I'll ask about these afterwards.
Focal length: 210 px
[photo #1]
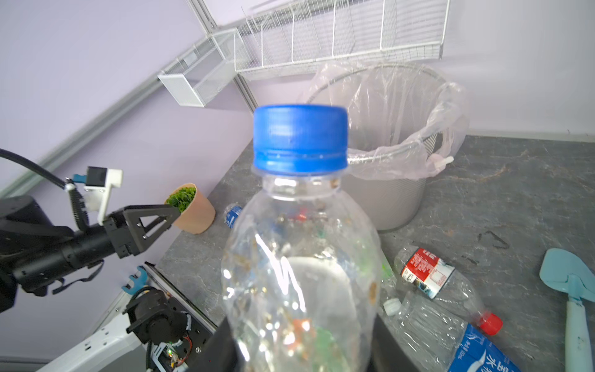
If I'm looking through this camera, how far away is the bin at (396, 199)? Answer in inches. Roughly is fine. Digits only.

16

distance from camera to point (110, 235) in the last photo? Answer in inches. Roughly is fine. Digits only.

13

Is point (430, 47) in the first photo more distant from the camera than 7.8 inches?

Yes

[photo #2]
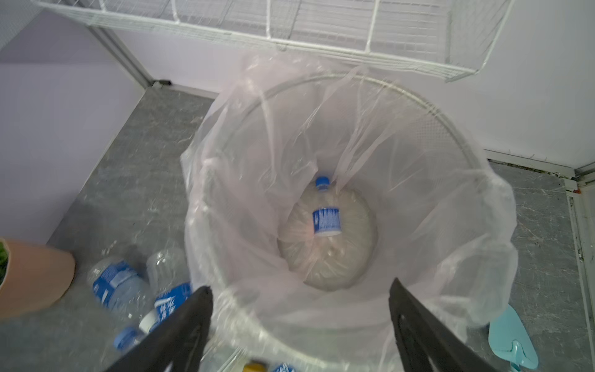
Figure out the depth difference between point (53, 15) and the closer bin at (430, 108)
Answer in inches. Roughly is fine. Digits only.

9

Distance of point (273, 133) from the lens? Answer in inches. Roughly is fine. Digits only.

10

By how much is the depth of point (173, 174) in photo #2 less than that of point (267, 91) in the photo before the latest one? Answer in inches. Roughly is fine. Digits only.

15

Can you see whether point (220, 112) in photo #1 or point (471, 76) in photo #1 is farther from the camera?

point (220, 112) in photo #1

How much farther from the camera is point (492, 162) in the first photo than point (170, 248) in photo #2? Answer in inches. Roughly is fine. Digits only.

4

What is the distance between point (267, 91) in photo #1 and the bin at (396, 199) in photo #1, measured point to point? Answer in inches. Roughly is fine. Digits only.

29

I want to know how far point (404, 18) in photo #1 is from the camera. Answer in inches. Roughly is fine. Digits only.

20

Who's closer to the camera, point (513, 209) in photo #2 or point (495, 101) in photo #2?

point (513, 209) in photo #2

